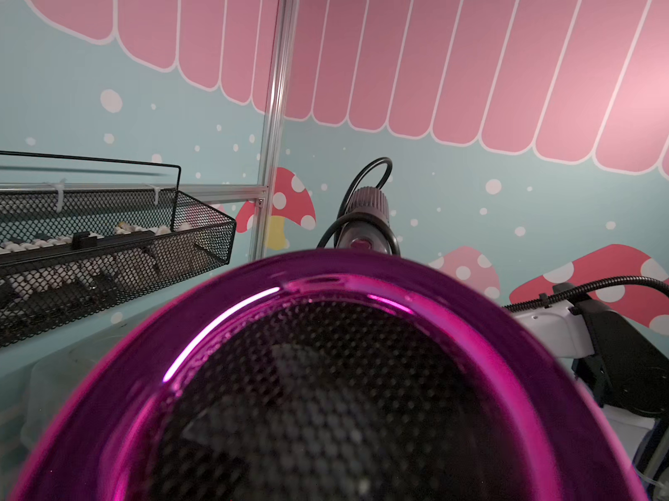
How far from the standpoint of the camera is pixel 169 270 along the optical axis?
1.290ft

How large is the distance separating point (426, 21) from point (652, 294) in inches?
27.60

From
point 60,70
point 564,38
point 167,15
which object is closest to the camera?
point 60,70

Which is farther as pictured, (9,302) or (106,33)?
(106,33)

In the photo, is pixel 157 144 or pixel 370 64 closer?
pixel 157 144

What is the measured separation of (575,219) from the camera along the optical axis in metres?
0.585

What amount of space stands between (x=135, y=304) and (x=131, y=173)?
238 mm

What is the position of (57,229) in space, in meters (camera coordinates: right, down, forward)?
(-0.377, -0.027, 0.373)

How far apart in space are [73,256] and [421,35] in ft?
2.433

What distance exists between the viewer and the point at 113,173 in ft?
1.477

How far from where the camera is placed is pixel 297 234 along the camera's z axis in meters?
0.826

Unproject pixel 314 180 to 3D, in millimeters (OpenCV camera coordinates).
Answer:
(-56, -183, 778)

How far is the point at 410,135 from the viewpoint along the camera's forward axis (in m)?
0.667

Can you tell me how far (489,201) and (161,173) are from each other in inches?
27.15

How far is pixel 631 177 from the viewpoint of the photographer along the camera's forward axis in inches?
21.38

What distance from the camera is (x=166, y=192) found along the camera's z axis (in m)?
0.501

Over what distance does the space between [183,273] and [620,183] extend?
31.85 inches

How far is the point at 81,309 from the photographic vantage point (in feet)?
0.986

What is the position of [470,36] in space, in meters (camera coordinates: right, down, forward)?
(0.288, -0.428, 0.590)

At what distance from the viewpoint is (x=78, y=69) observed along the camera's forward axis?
1.247 ft

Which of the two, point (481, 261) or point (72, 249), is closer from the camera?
point (72, 249)

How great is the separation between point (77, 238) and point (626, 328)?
0.637m

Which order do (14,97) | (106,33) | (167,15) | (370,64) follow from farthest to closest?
(370,64) > (167,15) > (106,33) > (14,97)
